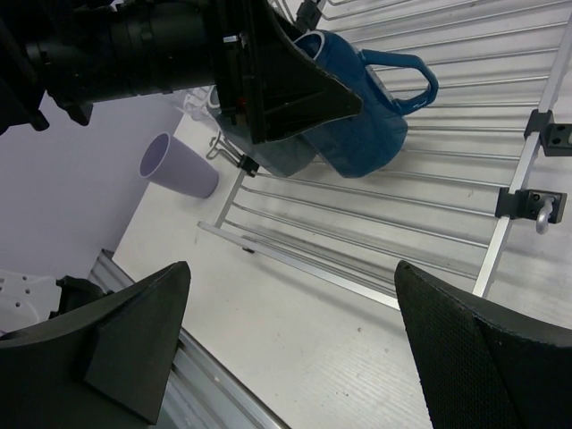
Would the dark blue mug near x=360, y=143 lead if the dark blue mug and the purple cup got reeled in toward the camera together?
yes
From which side of the photo should a sideways-moving cover start so that the purple cup stays visible longer than the dark blue mug, right or left?
right
Suppose a person claims the purple cup is farther from the lens than the dark blue mug. Is that person wrong or right?
right
Seen from the camera, does reaching the purple cup from its right put the hand between the dark blue mug and the purple cup?
yes
